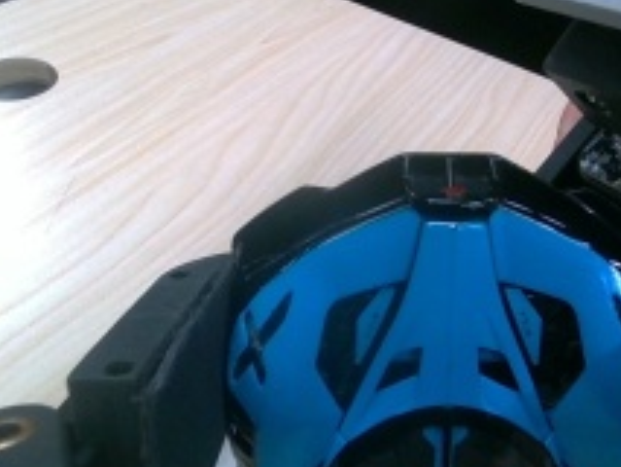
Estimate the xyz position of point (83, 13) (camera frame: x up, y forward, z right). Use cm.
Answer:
(15.9, 48.2, -16.3)

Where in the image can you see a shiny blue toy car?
[441, 386]

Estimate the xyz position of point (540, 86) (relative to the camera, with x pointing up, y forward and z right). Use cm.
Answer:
(11.2, 46.6, 17.5)

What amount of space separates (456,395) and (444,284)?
1.4 centimetres

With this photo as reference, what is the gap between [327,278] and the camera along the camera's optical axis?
3.23 inches

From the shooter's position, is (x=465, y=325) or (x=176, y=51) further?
(x=176, y=51)

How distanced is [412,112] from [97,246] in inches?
8.66

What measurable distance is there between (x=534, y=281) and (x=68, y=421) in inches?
2.21

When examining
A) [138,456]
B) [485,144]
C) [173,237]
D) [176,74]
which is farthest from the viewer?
[176,74]

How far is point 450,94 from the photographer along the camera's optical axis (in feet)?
1.457

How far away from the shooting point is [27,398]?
258 mm

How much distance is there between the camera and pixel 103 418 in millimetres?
68

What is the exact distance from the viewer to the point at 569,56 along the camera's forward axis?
0.429 feet

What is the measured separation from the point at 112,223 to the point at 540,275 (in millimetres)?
283

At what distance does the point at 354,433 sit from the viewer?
3.16 inches

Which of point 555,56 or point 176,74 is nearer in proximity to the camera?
point 555,56

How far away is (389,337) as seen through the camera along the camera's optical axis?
8.0cm

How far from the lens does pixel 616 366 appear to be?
3.04 inches
